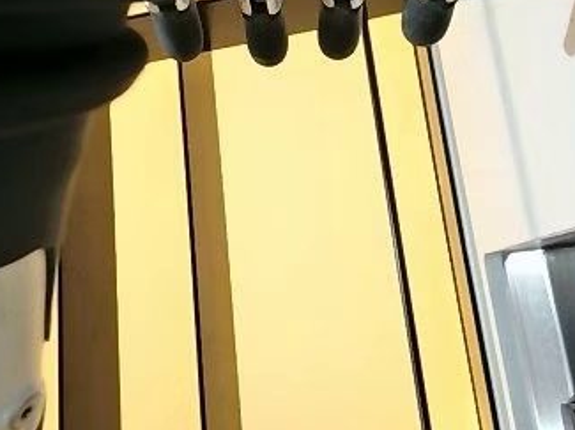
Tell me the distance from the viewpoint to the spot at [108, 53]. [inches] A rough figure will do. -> It's roughly 2 inches from the lens.
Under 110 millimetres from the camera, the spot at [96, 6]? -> Yes
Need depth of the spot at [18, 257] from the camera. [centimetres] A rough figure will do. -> I'd say 6 centimetres.
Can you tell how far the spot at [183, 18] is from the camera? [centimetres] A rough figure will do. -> Roughly 16 centimetres from the viewpoint.
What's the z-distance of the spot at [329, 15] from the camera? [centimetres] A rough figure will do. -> Somewhere near 18 centimetres.
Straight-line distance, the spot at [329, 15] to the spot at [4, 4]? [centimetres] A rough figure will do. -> I get 14 centimetres.
